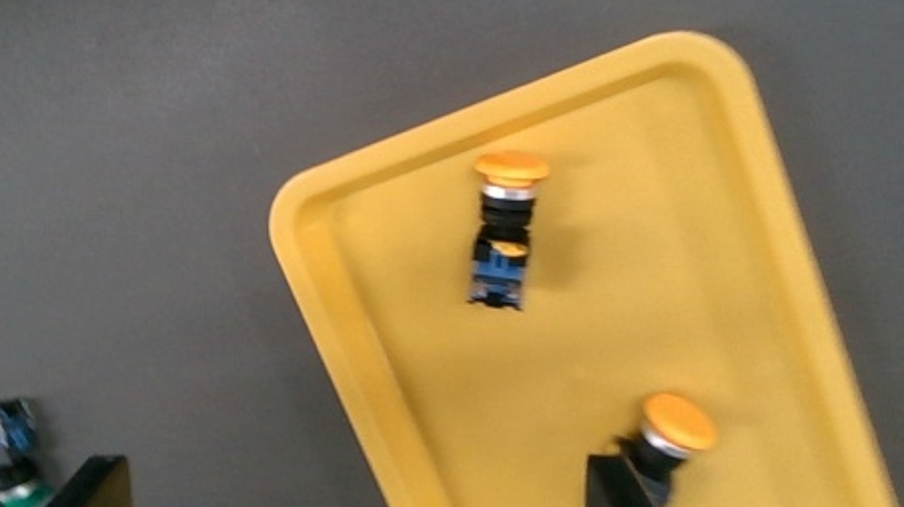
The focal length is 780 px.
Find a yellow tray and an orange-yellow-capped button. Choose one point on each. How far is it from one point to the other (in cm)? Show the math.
Yellow tray: at (672, 271), depth ≈ 41.9 cm
Orange-yellow-capped button: at (672, 415), depth ≈ 41.7 cm
Gap across the image ≈ 7.8 cm
Depth gap = 41.9 - 41.7 = 0.2 cm
Straight-line distance = √(gap across the image² + depth gap²) = √(7.8² + 0.2²) = 7.8 cm
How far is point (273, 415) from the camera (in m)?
0.513
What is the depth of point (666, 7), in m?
0.388
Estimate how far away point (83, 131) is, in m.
0.497
